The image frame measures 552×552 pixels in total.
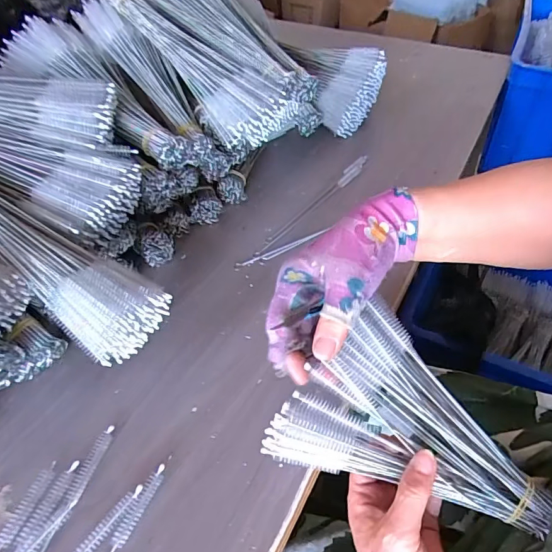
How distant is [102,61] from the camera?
0.537 metres

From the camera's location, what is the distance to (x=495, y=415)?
400mm

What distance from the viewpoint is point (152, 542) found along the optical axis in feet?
0.947

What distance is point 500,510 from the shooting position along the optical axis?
290 millimetres

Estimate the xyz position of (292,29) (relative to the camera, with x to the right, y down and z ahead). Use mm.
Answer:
(49, -623, 1101)

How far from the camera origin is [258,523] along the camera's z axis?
0.952 ft

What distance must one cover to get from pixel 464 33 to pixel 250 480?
8.016 feet

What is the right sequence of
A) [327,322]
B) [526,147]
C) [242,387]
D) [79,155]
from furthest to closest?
[526,147] > [79,155] > [242,387] > [327,322]

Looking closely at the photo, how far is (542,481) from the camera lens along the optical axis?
32.8cm

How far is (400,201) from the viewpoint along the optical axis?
304 mm

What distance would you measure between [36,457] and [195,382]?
126 mm

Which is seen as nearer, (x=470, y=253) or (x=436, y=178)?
(x=470, y=253)

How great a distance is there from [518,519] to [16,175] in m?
0.499

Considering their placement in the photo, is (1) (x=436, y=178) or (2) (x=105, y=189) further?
(1) (x=436, y=178)

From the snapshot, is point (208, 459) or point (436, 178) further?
point (436, 178)

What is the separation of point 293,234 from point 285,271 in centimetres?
21.7

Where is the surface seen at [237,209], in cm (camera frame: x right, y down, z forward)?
(-4.7, -8.5, 56.1)

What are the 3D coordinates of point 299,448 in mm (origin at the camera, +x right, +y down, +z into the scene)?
(17, 119, 283)

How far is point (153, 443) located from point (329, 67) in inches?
24.29

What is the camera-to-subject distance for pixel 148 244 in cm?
47.6

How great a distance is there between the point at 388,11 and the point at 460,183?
242.0 centimetres

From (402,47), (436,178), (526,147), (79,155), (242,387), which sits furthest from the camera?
(402,47)

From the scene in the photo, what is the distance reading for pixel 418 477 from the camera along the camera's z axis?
0.269 meters
